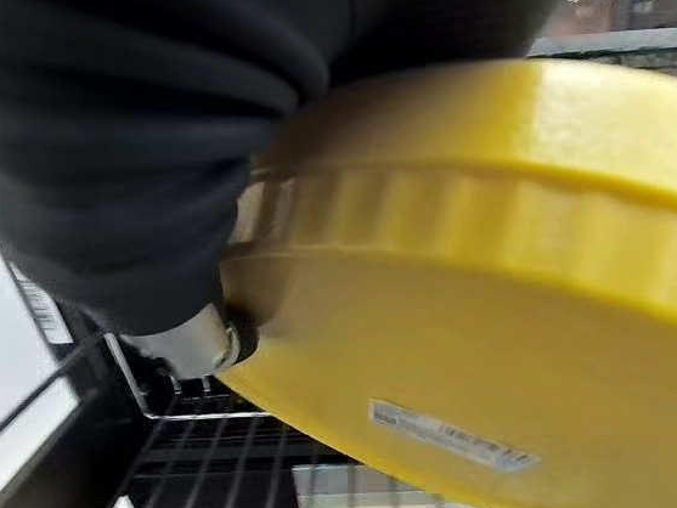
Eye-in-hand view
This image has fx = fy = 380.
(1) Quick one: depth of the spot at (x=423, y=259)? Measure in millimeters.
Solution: 69
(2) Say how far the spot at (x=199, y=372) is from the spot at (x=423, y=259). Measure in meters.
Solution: 0.072
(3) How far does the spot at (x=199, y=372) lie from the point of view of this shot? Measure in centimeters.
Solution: 10.4
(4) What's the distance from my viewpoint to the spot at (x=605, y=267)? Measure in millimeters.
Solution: 65
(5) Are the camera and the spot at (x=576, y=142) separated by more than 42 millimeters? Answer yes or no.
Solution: Yes
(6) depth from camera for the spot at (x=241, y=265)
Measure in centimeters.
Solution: 10.2
